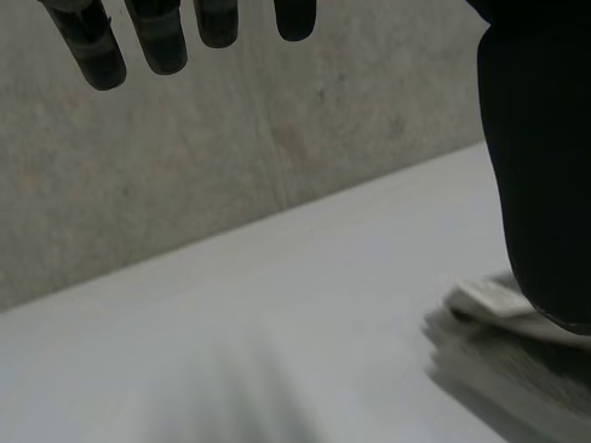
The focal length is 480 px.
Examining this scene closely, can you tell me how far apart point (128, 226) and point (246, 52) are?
0.954ft

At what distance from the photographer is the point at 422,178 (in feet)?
2.378

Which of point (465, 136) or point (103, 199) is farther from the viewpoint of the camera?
point (465, 136)

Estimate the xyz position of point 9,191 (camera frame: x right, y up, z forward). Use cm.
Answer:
(-36.0, 3.7, 60.8)

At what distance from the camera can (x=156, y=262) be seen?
0.665 m

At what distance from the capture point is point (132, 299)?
1.854ft

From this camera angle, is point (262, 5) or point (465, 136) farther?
point (465, 136)

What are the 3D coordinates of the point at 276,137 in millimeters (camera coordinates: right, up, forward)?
(-27, 124, 702)

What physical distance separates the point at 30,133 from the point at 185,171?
194 millimetres

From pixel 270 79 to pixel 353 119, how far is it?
143 millimetres

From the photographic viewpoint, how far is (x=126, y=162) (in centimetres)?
64.4

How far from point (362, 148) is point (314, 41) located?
177mm

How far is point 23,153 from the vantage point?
60.4 centimetres

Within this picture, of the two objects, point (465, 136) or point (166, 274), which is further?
point (465, 136)

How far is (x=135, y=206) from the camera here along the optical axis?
0.660 meters

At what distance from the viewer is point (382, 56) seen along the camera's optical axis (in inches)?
28.56

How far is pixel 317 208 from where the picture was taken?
707 millimetres

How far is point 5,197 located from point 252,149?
0.323 m

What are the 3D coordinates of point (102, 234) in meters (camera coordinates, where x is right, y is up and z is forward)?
(-0.262, -0.017, 0.655)

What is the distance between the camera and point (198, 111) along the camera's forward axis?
659 millimetres

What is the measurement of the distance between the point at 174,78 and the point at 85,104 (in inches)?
4.63
